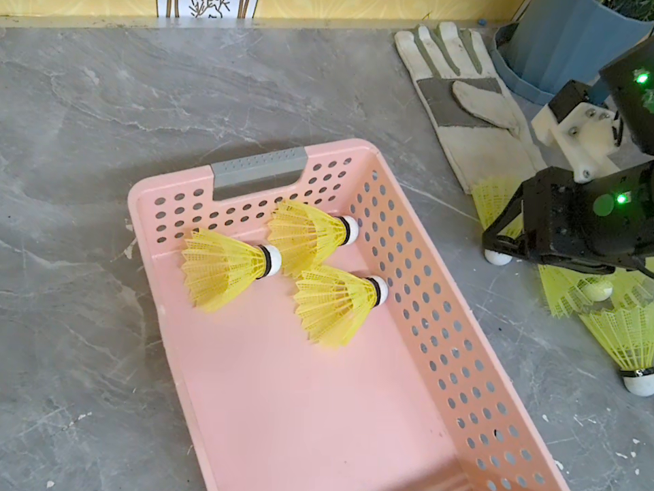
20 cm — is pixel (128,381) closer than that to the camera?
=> No.
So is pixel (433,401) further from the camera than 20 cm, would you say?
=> Yes.
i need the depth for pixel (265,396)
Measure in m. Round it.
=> 0.35 m.
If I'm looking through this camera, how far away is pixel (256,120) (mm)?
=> 483 mm.
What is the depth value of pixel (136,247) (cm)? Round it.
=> 37 cm.
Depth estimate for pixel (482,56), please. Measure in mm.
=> 652 mm.
